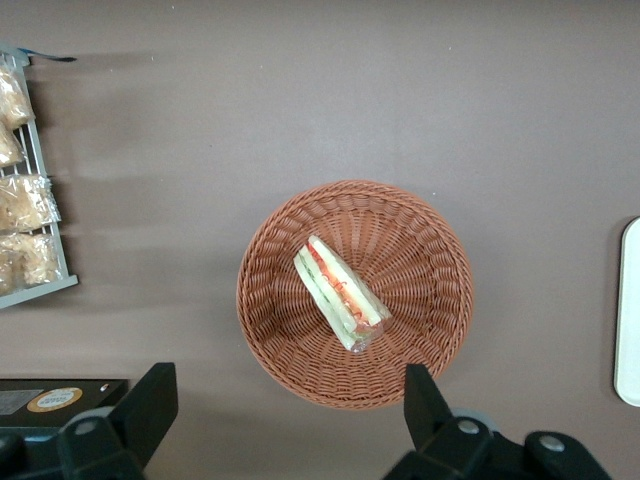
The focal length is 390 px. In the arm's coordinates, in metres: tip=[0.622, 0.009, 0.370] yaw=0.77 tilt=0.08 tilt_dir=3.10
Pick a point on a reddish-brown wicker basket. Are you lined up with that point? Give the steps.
Reddish-brown wicker basket: pixel (387, 234)
Where the gripper would land: (325, 261)
Gap right in the picture ≈ 0.079 m
Gap up in the picture ≈ 0.027 m
Picture right, in the arm's axes = (cos(yaw), sin(yaw)) = (cos(0.77), sin(0.77)) = (0.718, 0.696)
Picture up, in the arm's axes = (-sin(yaw), cos(yaw)) = (-0.696, 0.718)
Move = gap right · picture right + gap up · picture up = 0.079 · (0.718, 0.696) + 0.027 · (-0.696, 0.718) = (0.038, 0.074) m
New position = tip + move = (0.622, 0.009) + (0.038, 0.074) = (0.660, 0.083) m
Distance to move = √(0.038² + 0.074²) = 0.083 m
Lined up (within 0.02 m)? 0.083 ≥ 0.02, so no
